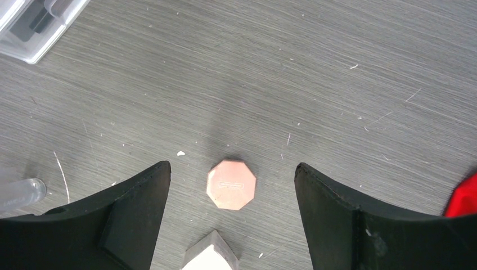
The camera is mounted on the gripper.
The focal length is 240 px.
Laterally, the white cube at (211, 259) lies away from the gripper tips by 2.7 centimeters to the left.
Measured at the fingertips, my distance to the pink-brown compact at (230, 184) is 17.2 centimeters.
